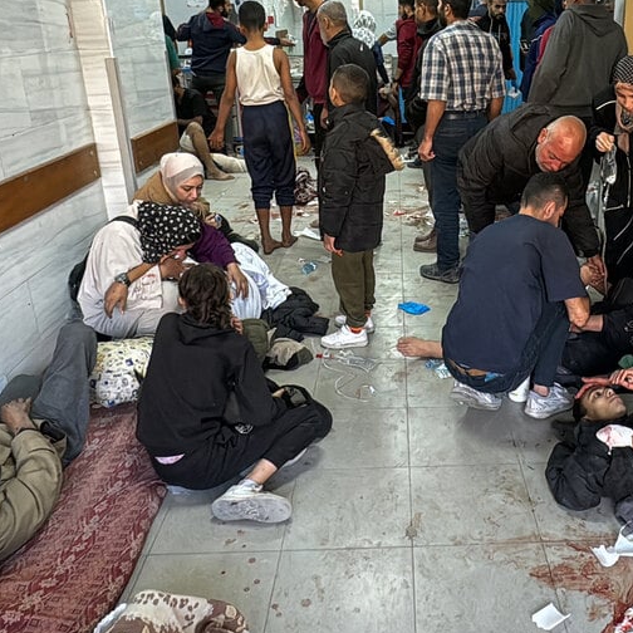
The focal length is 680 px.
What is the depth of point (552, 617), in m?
1.986
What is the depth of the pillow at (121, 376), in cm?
293.4
